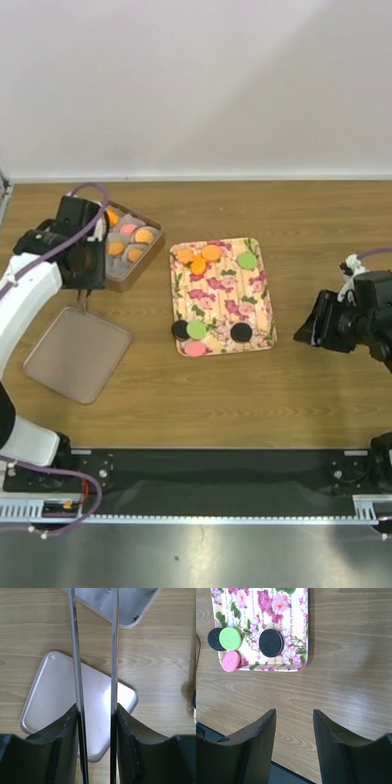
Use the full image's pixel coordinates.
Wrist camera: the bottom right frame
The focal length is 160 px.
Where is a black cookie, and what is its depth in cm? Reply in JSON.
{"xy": [271, 642], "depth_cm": 26.2}
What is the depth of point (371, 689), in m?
0.212
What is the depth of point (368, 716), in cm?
22.0
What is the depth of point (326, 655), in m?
0.235
